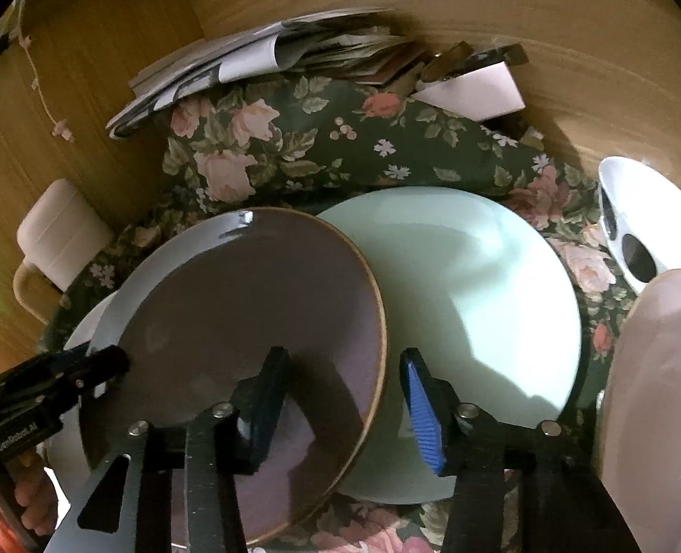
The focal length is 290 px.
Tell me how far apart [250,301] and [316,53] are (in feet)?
0.51

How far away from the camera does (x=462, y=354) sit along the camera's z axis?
0.13m

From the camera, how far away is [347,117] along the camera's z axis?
14.5cm

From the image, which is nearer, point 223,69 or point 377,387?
point 377,387

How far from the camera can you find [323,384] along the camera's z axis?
108 mm

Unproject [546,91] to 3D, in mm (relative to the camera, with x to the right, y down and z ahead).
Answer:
(166, -152, 152)

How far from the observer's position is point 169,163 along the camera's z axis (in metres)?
0.20

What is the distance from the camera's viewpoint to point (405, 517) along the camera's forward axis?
0.09 m

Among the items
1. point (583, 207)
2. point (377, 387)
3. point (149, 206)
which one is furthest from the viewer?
point (149, 206)

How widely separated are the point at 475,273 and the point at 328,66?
0.492ft

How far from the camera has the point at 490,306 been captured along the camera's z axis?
0.14m

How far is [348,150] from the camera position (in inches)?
6.30

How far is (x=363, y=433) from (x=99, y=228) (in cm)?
27.3

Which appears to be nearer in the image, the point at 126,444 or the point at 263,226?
the point at 126,444

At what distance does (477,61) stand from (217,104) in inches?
6.97

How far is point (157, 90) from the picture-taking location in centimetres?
14.4

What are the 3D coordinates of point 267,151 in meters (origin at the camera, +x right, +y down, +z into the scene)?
(-0.048, -0.082, 0.172)

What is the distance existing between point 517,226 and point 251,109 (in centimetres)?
18.1

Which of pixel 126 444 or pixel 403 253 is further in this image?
pixel 403 253

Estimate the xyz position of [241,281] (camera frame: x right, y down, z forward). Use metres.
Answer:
(-0.059, 0.003, 0.165)

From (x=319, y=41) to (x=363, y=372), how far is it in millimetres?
188

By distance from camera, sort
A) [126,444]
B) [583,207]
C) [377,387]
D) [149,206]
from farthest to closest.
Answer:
[149,206], [583,207], [377,387], [126,444]

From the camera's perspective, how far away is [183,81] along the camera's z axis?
5.38 inches
